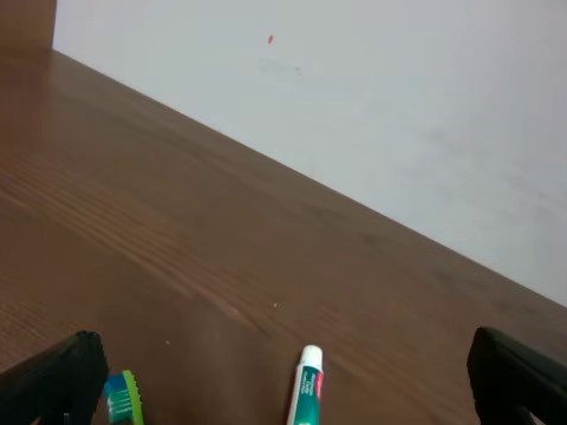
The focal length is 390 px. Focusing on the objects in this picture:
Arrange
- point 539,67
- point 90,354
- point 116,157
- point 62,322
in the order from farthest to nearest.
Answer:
point 539,67
point 116,157
point 62,322
point 90,354

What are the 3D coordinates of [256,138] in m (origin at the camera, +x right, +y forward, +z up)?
(-0.044, 0.630, 0.121)

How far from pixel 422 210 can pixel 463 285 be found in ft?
0.428

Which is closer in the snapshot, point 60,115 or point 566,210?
point 60,115

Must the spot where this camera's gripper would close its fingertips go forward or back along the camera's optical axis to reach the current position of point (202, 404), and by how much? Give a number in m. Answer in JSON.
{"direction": "forward", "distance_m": 0.159}

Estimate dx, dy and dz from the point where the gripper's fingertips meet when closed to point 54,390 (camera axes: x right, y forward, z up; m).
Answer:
(-0.043, -0.020, -0.001)

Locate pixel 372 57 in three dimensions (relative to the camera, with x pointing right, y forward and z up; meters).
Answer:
(0.124, 0.537, 0.217)

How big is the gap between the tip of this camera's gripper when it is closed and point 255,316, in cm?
25.1

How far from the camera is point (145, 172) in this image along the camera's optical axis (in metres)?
0.456

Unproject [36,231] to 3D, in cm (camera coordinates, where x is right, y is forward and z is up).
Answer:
(-20.8, 31.7, -1.6)

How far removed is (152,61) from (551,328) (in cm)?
72.0

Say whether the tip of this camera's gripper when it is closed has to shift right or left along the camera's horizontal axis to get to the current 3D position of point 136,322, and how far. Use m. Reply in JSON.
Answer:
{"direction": "left", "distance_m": 0.108}

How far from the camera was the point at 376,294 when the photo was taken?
439 millimetres

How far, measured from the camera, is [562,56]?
1.585ft

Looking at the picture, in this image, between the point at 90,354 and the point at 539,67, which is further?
the point at 539,67

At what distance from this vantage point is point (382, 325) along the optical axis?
0.399 meters

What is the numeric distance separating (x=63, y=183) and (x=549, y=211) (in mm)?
641

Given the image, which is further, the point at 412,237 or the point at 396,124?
the point at 412,237

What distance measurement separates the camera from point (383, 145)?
1.917ft

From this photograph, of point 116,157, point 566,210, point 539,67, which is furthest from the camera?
point 566,210

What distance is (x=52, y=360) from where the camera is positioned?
7.5 cm

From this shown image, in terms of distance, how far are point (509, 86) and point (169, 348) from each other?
523 mm

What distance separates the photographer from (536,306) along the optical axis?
0.579 metres

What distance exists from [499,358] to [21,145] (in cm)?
47.2

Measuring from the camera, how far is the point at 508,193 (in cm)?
56.8

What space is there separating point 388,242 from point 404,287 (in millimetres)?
95

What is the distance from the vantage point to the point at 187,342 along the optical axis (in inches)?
11.38
